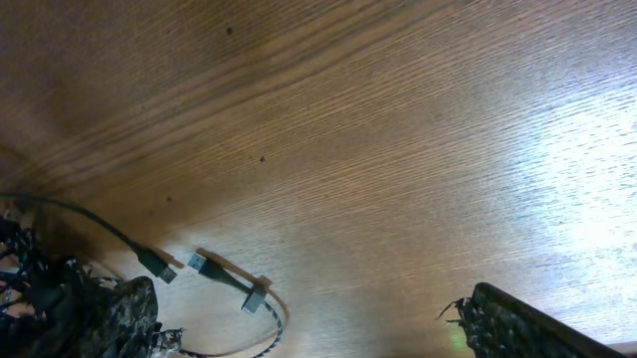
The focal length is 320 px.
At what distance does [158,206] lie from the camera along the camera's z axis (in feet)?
0.92

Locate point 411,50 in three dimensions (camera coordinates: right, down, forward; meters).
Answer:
(0.055, -0.074, 0.186)

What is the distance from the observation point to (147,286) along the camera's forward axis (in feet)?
0.31

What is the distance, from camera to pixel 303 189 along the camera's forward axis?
24.5 centimetres

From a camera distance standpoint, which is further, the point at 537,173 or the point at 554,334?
the point at 537,173

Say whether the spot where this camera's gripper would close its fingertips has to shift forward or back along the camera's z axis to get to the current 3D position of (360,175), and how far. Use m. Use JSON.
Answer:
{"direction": "forward", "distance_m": 0.136}

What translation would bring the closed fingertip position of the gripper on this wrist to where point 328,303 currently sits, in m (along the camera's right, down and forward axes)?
(0.013, 0.083, 0.207)

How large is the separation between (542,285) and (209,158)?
0.906 feet

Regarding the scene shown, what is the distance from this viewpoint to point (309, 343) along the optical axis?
0.34 m

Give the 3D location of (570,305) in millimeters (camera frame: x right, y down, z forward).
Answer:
(202, 101, 253)

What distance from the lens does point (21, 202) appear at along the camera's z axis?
1.023 feet

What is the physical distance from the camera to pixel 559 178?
8.10 inches

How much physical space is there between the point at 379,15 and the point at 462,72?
0.06 meters

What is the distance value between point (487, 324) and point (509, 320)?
0.036ft

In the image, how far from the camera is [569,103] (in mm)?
184

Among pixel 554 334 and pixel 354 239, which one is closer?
pixel 554 334

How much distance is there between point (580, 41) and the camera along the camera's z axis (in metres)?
0.17

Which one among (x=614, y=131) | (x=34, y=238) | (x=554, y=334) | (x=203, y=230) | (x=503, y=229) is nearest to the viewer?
(x=554, y=334)

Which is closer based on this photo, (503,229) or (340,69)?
(340,69)

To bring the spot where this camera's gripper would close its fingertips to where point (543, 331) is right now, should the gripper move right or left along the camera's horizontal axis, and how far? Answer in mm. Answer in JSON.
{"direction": "right", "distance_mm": 47}

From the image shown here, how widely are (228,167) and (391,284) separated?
0.17 m

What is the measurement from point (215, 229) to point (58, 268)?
0.16 m

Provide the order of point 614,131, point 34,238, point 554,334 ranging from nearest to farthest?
point 554,334
point 614,131
point 34,238

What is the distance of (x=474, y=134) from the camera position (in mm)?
203

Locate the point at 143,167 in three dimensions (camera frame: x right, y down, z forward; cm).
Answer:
(-14.0, -0.9, 26.3)

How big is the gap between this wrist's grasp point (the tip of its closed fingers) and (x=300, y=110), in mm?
145

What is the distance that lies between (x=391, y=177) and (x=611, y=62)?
0.13m
